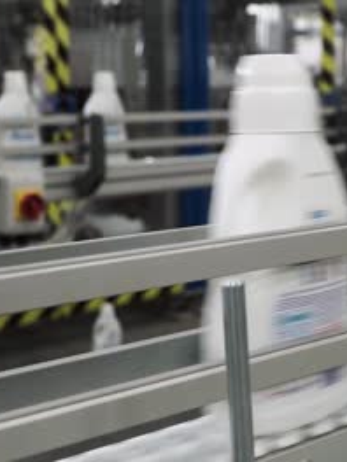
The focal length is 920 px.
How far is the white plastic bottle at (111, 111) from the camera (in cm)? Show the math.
Opposite edges: (94, 71), (120, 163)
True span ≈ 36.3 cm
Span in pixels = √((120 - 94)² + (163 - 71)²) = 96 px
Depth = focal length · true span / span in pixels = 920 · 36.3 / 96 = 347.9 cm
